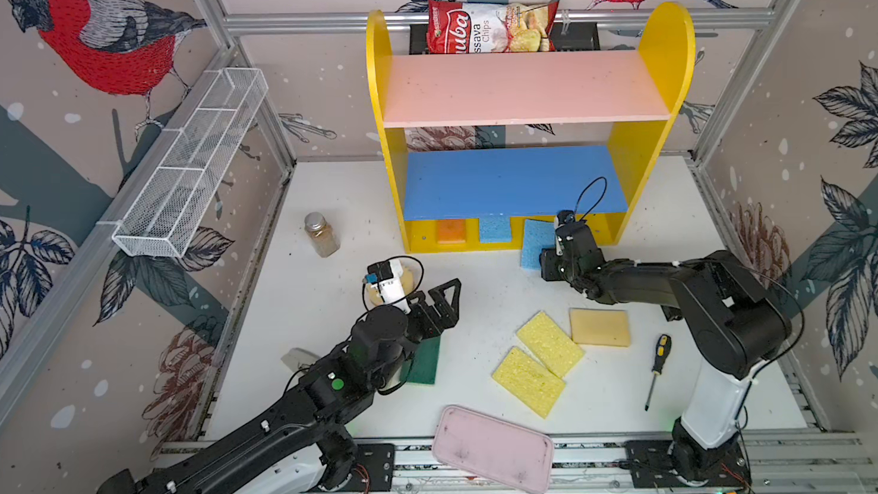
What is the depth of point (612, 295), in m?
0.712
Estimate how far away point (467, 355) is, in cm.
87.7
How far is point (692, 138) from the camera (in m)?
1.224
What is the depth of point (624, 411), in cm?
81.1
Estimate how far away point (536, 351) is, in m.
0.869
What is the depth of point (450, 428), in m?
0.765
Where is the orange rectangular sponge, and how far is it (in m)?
(449, 232), 1.045 m
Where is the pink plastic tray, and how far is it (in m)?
(464, 439), 0.752 m
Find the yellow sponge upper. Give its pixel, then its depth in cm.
(543, 336), 88.8 cm
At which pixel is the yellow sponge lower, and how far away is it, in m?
(533, 384), 0.827 m
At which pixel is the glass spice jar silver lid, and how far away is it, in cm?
(325, 239), 98.3 cm
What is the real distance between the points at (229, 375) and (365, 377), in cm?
46.0
